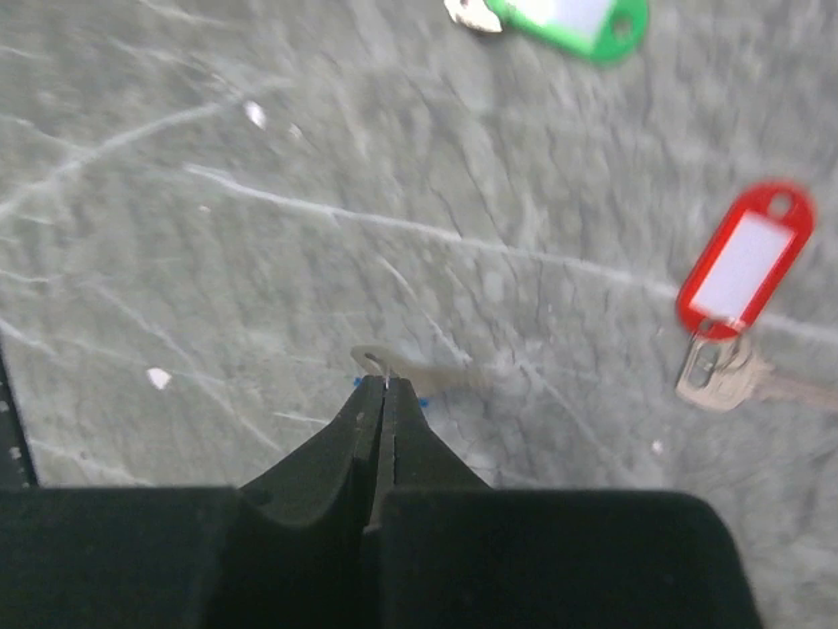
Input: Check whether the red tag measures more than 1.7 inches from side to side. (yes/no)
Output: no
Input: Where along the depth axis is the red tag, counting from the camera? A rough figure will do. Tell me briefly.
Output: Estimated at 7 inches.
Input: What is the real-world size of the red tag at its longest? A rough figure will do. Tell me briefly.
Output: Approximately 2 inches.
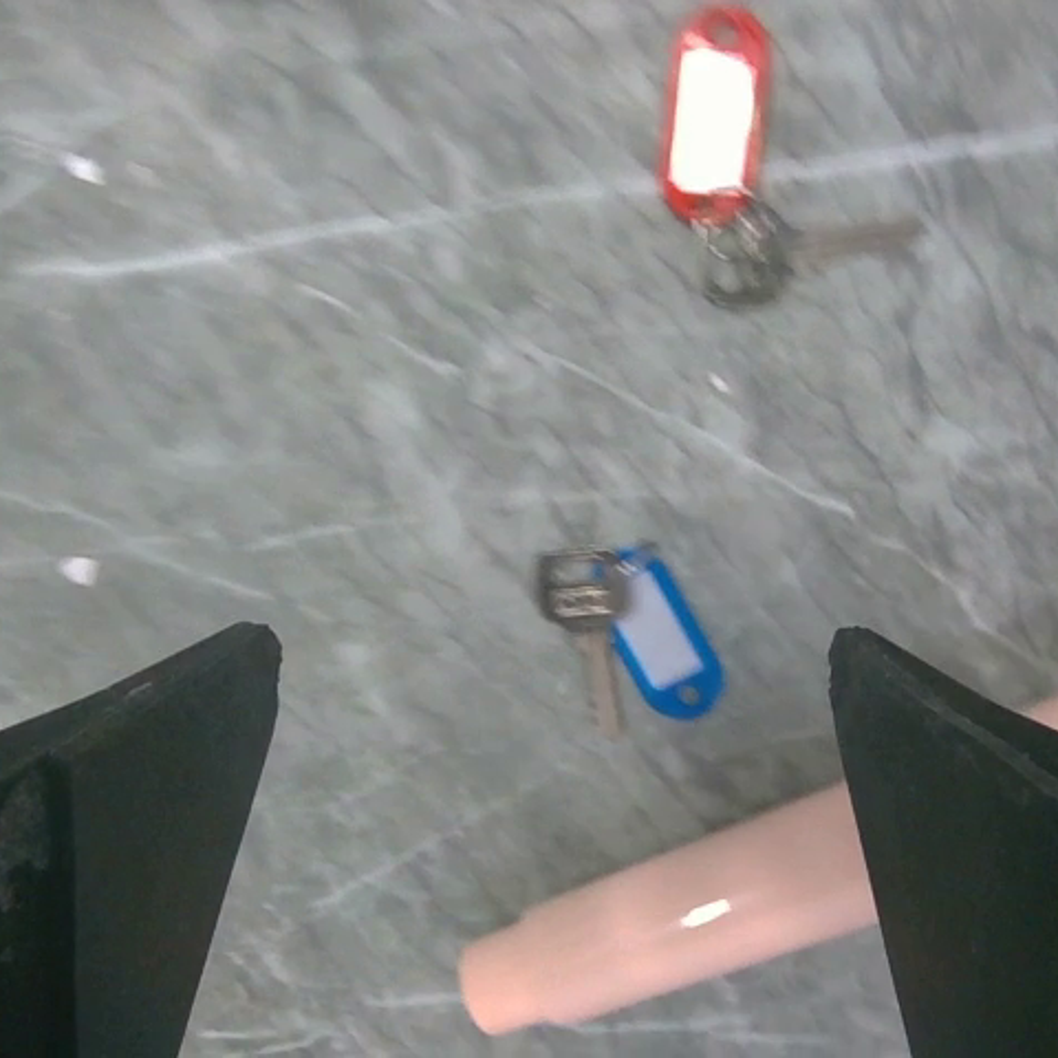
Input: Check whether the blue-tagged key near (660, 640) measures more than 0.4 inches from side to side. (yes/no)
Output: yes
Input: Where along the depth axis is the blue-tagged key near (660, 640), counting from the camera? A rough figure will do. Tell me briefly.
Output: Estimated at 10 inches.
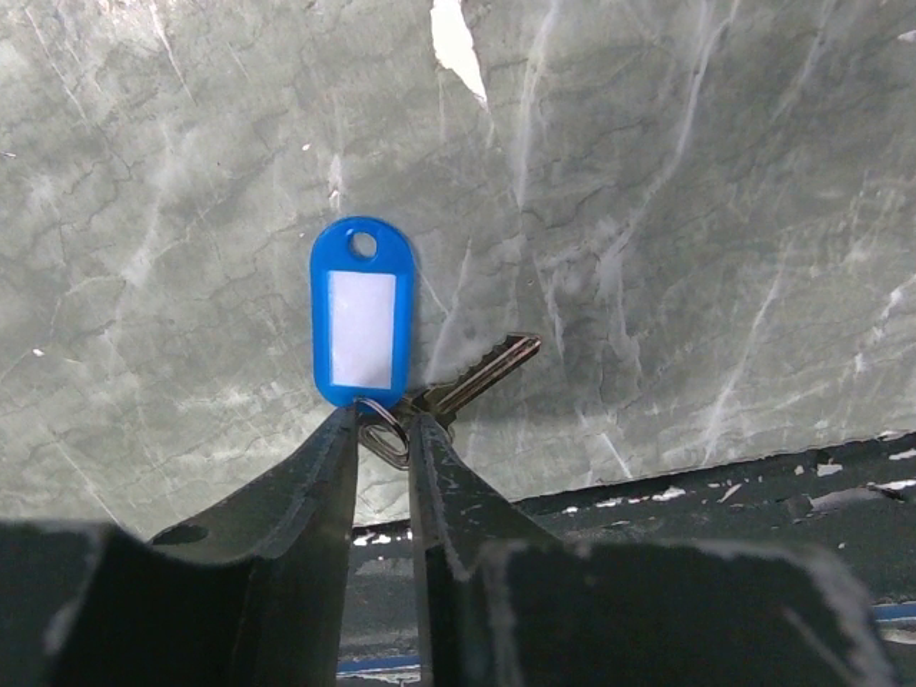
Input: Where along the depth axis is the blue-tagged key, counting from the camera? A rough figure will do. Tell me briefly.
Output: Estimated at 5 inches.
